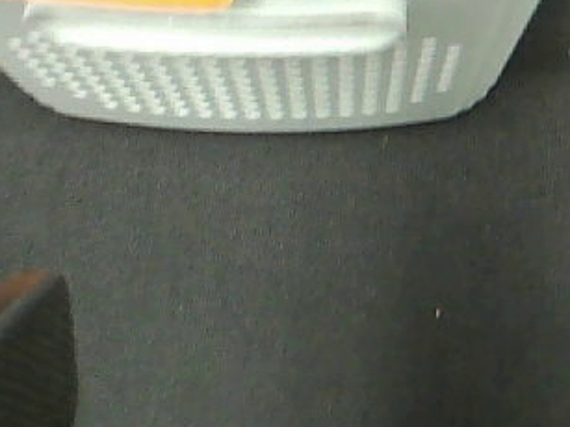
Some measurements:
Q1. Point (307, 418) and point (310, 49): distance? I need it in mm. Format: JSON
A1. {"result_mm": 171}

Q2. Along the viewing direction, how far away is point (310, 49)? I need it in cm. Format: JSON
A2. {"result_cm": 31}

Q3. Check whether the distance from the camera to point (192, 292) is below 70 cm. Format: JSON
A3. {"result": true}

